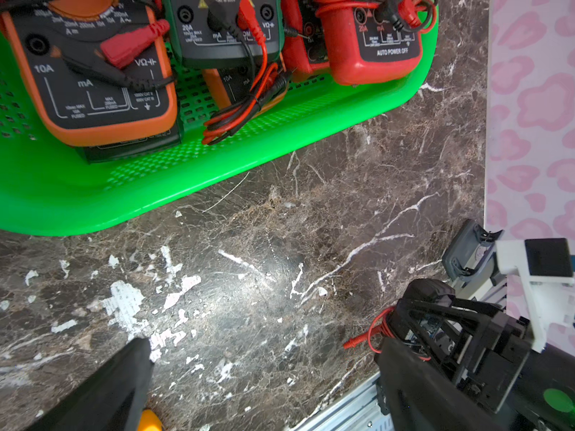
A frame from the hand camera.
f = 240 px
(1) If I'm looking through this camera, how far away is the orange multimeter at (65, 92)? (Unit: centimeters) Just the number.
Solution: 12.2
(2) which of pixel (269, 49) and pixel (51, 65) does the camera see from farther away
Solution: pixel (269, 49)
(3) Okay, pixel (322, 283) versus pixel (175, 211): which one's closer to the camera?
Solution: pixel (175, 211)
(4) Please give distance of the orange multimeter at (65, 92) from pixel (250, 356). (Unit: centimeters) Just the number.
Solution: 30.1
